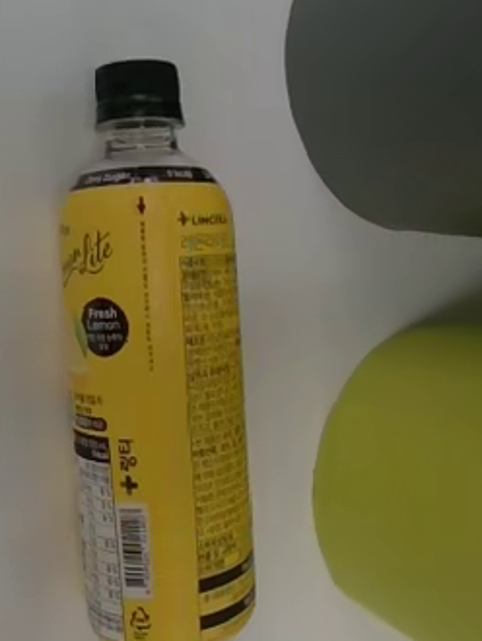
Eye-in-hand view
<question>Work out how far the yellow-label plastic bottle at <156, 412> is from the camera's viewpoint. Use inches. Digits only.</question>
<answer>9.9</answer>
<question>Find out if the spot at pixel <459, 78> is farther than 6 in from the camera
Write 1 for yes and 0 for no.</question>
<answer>1</answer>
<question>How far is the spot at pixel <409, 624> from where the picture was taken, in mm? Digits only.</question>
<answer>350</answer>
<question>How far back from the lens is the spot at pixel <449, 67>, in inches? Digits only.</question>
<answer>10.3</answer>
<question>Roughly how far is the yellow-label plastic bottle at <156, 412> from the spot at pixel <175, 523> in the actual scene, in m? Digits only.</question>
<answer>0.038</answer>
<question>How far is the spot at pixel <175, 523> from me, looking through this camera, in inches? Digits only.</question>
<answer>10.1</answer>
